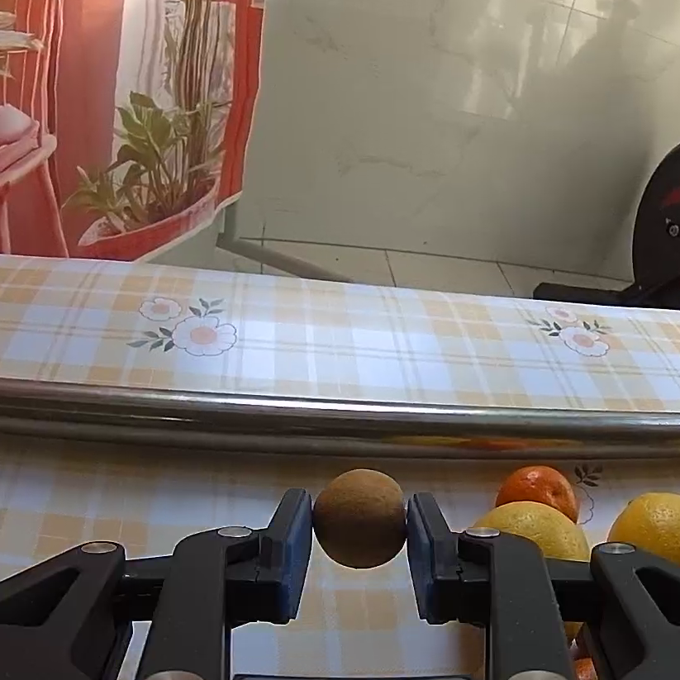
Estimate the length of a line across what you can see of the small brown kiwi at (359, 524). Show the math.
True size ≈ 2.4 cm
Edge pixels: (359, 469), (359, 568)
Apparent size = 568 − 469 = 99 px
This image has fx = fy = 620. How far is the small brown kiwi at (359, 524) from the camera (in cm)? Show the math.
Distance from the camera = focal length × true size ÷ apparent size = 620 × 2.4 ÷ 99 = 15.0 cm
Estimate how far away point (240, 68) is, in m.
0.992
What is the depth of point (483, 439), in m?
0.305
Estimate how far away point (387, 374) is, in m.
0.367
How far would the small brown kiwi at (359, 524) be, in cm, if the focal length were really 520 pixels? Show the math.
Distance from the camera = focal length × true size ÷ apparent size = 520 × 2.4 ÷ 99 = 12.6 cm
